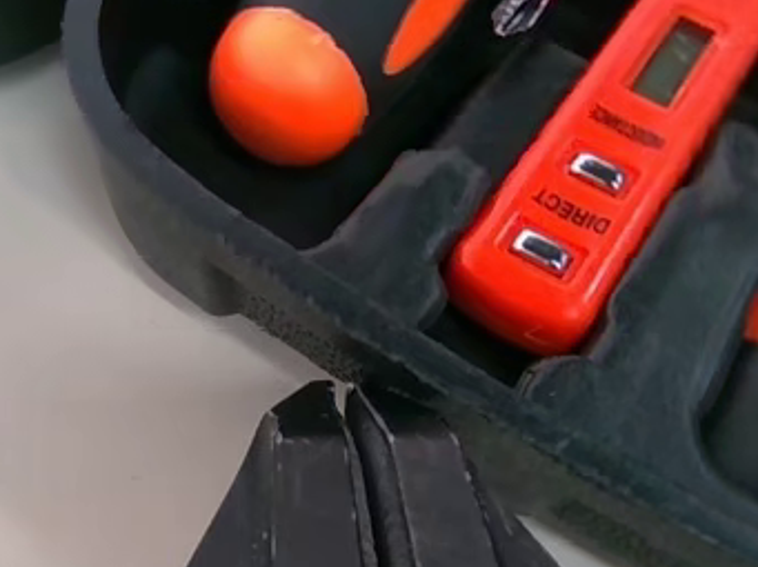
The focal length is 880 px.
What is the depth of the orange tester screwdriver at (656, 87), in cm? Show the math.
True span ~ 1.7 cm
Edge pixels: (599, 52), (715, 123)
Span in pixels = sqrt((715 - 599)**2 + (123 - 52)**2) = 136 px
Distance from the camera = focal length * true span / span in pixels = 880 * 1.7 / 136 = 11.0 cm
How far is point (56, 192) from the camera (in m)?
0.121
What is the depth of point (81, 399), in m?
0.109
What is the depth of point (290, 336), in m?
0.103
